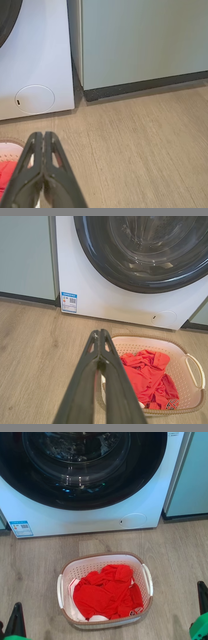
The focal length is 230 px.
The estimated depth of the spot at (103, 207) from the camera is 20.4 inches.
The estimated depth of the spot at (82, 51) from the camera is 22.2 inches.
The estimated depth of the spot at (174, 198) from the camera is 21.5 inches.
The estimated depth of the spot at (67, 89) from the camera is 24.5 inches.
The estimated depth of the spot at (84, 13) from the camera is 19.6 inches.
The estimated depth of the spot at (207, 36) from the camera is 25.8 inches.
